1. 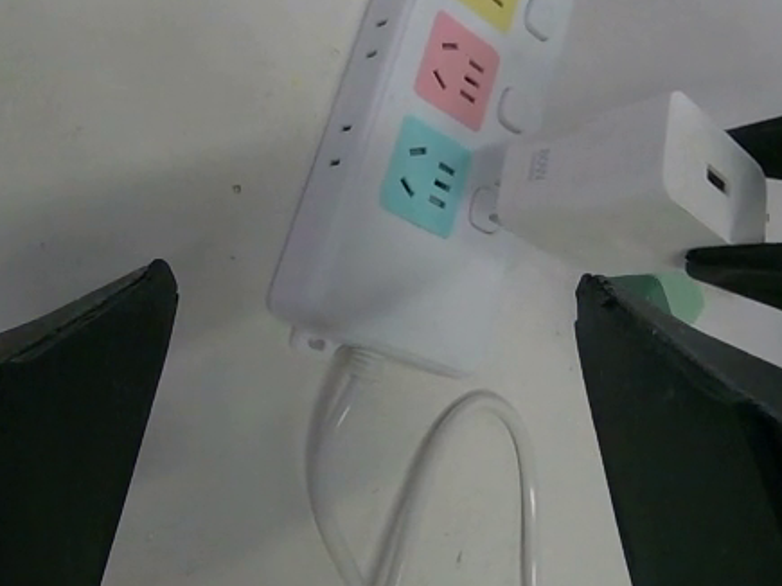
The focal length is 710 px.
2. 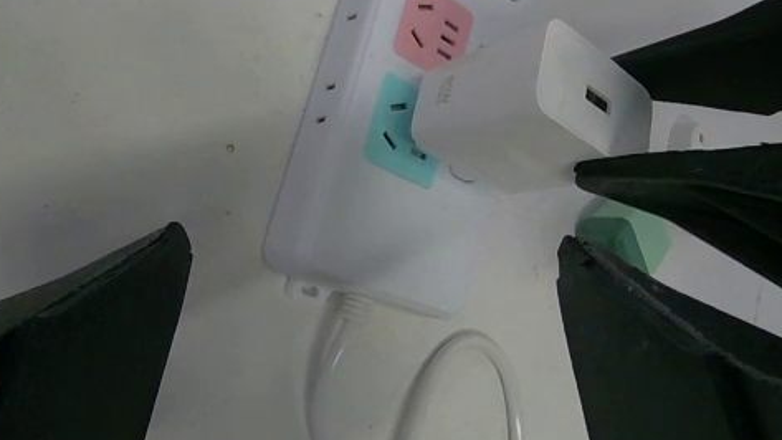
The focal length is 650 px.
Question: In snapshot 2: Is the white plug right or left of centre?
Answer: right

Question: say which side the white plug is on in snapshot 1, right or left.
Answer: right

